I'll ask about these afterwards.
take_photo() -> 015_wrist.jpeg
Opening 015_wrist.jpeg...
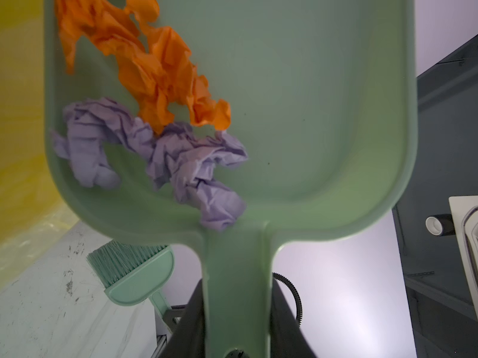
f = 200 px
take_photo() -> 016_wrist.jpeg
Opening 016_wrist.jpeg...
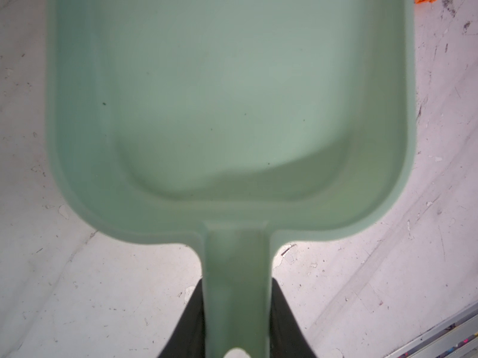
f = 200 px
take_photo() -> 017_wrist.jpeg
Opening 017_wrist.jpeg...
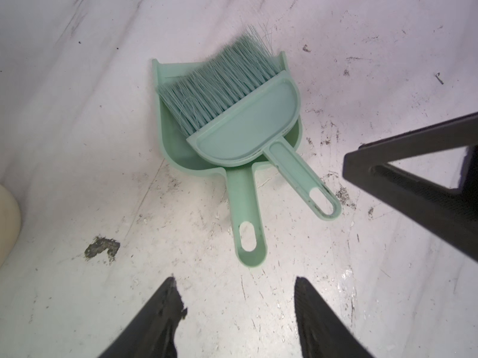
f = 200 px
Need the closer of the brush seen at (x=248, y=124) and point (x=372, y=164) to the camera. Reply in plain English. In this photo, of the brush seen at (x=248, y=124) and point (x=372, y=164), the one closer to the camera is point (x=372, y=164).
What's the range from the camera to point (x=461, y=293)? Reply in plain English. Point (x=461, y=293) lies at roughly 23cm from the camera.
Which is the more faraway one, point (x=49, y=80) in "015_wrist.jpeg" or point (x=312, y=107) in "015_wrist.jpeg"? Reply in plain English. Checking point (x=49, y=80) in "015_wrist.jpeg" against point (x=312, y=107) in "015_wrist.jpeg", the farther from the camera turns out to be point (x=312, y=107) in "015_wrist.jpeg".
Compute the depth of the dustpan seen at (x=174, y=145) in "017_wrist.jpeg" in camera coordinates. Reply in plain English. The dustpan seen at (x=174, y=145) in "017_wrist.jpeg" has a depth from the camera of 19cm.
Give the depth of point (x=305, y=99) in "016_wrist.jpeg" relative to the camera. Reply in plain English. Seen from the camera, point (x=305, y=99) in "016_wrist.jpeg" lies at a depth of 10cm.
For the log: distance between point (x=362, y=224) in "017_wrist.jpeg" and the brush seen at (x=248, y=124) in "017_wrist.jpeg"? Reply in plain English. Point (x=362, y=224) in "017_wrist.jpeg" and the brush seen at (x=248, y=124) in "017_wrist.jpeg" are 16cm apart.
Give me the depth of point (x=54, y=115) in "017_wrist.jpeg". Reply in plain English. Measured from the camera, point (x=54, y=115) in "017_wrist.jpeg" is 21cm away.
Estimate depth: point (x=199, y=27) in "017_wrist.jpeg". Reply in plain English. Relative to the camera, point (x=199, y=27) in "017_wrist.jpeg" sits at a depth of 23cm.
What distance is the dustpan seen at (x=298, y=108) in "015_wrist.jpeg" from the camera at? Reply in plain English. Relative to the camera, the dustpan seen at (x=298, y=108) in "015_wrist.jpeg" sits at a depth of 10cm.
